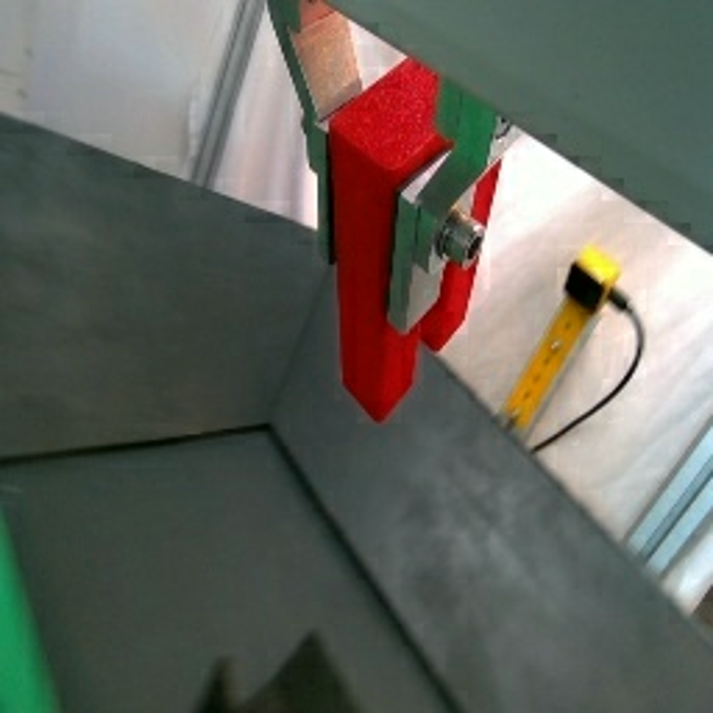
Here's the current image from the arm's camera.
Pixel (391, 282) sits 4.8 inches from the camera.
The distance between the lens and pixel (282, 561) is 16.3 inches.
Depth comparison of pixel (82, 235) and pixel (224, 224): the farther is pixel (224, 224).
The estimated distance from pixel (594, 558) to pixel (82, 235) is 21.1 inches.
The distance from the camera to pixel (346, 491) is 19.2 inches.
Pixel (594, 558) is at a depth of 17.0 inches.
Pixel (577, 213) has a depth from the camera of 21.5 inches.
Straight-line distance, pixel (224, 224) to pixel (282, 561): 11.3 inches.
